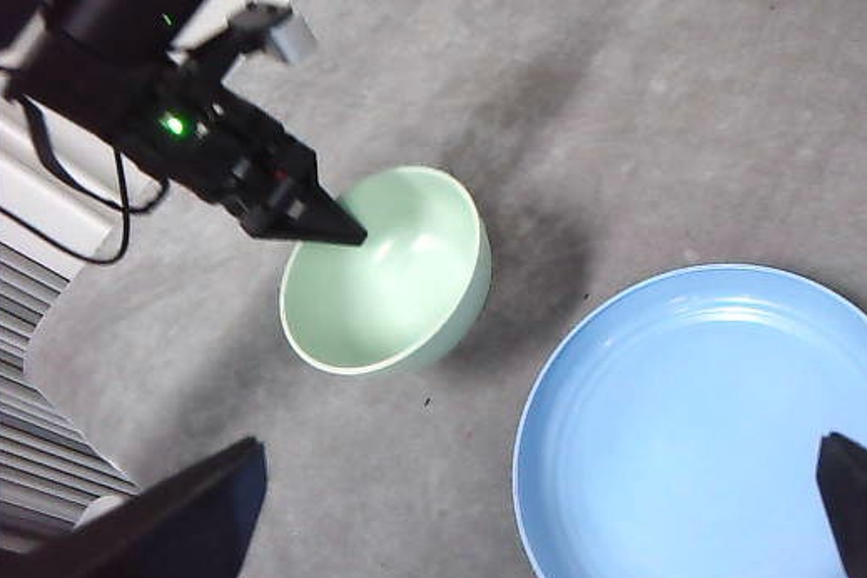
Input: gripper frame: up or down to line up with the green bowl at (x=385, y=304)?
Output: down
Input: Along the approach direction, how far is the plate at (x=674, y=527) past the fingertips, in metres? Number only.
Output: 0.191
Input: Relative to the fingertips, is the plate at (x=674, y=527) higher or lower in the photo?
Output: lower
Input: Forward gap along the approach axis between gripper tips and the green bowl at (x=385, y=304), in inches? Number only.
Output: 13.4
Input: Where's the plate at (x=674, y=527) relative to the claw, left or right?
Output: right
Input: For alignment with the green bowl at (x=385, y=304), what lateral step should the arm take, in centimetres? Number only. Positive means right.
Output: -10.0
